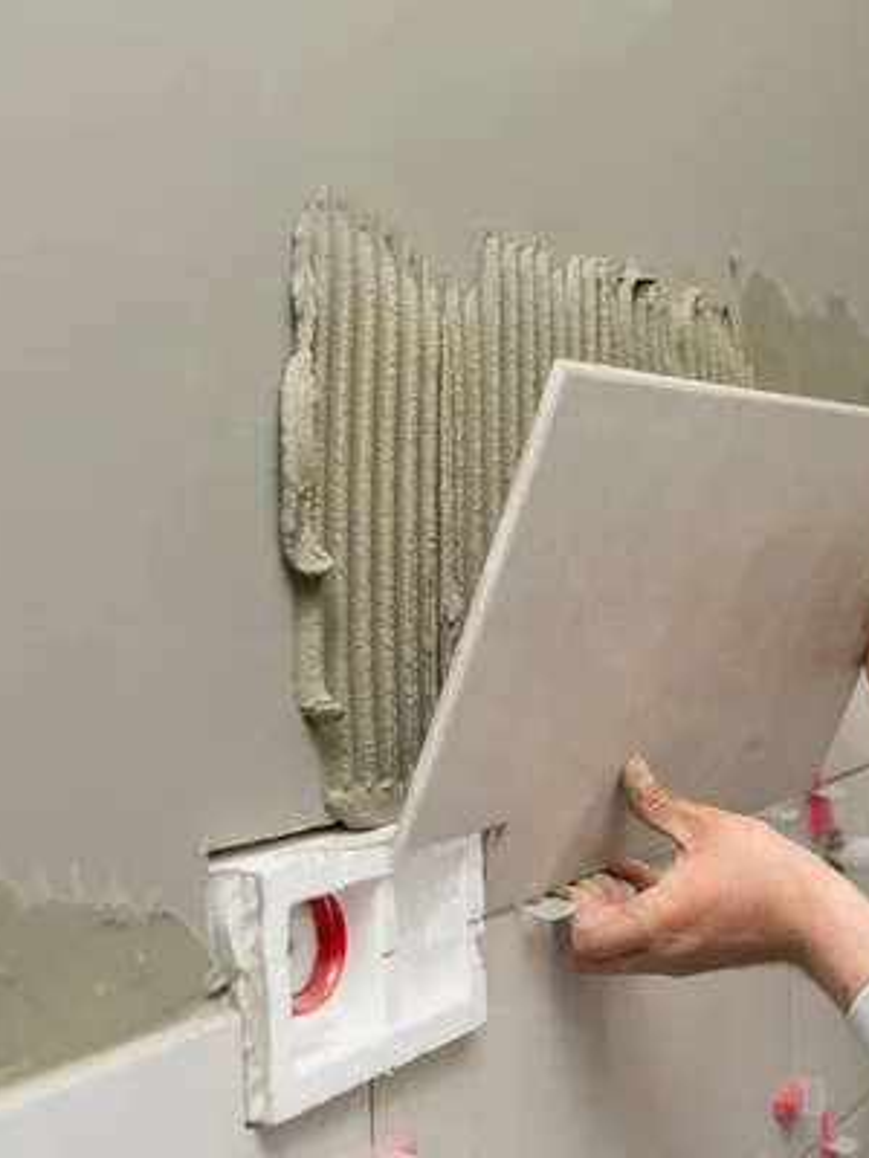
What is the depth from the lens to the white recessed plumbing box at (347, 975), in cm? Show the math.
Edges: (283, 840), (283, 1123)
Real span parallel to the image plane ≈ 14.2 cm
Span in the image = 1123 − 840 = 283 px
Focal length ≈ 1520 px
Distance from the camera = focal length × real span / span in the image = 1520 × 14.2 / 283 = 76.3 cm
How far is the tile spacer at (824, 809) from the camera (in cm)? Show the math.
Edges: (818, 776), (834, 835)
Real span parallel to the image plane ≈ 5.4 cm
Span in the image = √((834 − 818)² + (835 − 776)²) = 61 px
Distance from the camera = focal length × real span / span in the image = 1520 × 5.4 / 61 = 134.6 cm
